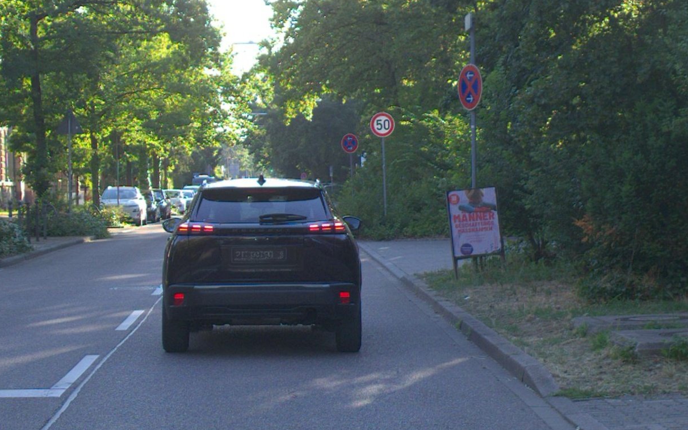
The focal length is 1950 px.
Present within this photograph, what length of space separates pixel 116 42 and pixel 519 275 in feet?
111

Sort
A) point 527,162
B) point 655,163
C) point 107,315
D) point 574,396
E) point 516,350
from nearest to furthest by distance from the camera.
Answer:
point 574,396, point 516,350, point 655,163, point 107,315, point 527,162

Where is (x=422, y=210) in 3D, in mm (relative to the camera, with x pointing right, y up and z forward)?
(1876, 105, 46876)

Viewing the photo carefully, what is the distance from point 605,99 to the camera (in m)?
20.5

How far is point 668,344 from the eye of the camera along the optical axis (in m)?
15.1

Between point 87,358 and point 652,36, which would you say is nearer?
point 87,358

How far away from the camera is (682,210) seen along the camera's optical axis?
2056 centimetres

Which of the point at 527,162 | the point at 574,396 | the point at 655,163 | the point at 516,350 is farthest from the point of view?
the point at 527,162

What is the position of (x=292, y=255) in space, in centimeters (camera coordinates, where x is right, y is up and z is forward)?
(-43, -33, 1619)

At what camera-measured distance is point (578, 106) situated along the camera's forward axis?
2118 cm

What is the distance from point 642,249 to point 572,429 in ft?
26.1

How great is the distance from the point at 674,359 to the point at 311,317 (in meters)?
3.13

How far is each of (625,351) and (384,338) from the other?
13.2 feet

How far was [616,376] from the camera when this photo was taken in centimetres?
1463

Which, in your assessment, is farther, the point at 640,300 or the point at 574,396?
the point at 640,300

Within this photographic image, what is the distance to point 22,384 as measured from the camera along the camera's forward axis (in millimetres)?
14791

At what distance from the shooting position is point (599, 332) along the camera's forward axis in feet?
55.9

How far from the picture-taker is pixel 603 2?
20.2 metres

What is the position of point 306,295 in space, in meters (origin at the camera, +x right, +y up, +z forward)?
(-0.31, -0.66, 16.25)

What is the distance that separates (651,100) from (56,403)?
917 cm

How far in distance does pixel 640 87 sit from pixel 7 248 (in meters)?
18.2

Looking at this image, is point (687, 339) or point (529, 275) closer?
point (687, 339)

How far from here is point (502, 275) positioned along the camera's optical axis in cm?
2532
